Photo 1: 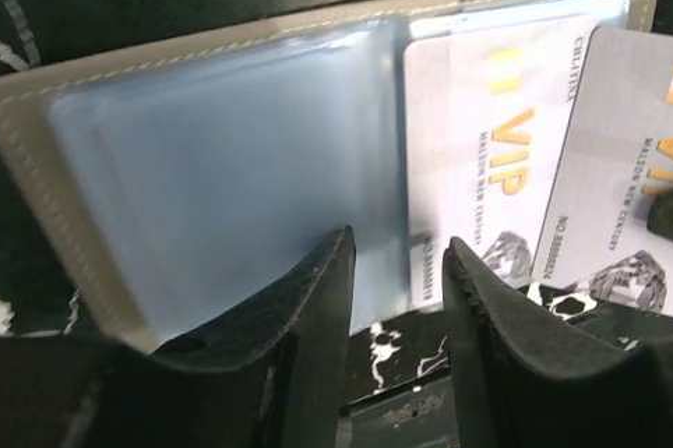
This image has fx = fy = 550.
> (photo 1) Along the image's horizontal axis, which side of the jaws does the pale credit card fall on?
right
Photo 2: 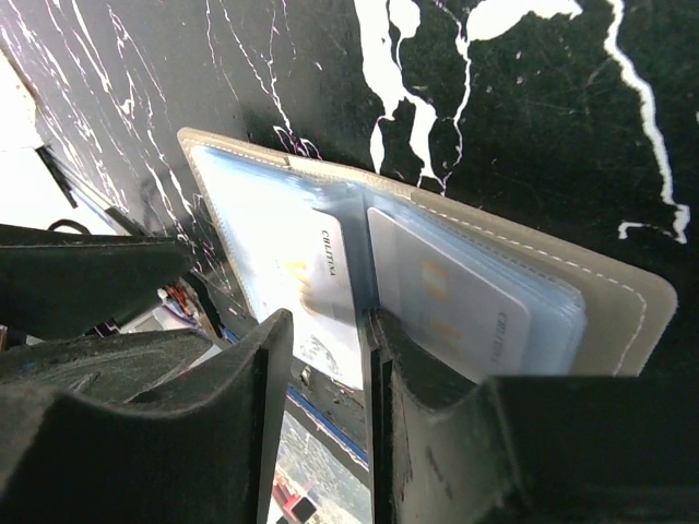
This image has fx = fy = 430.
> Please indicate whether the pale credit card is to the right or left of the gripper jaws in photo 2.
right
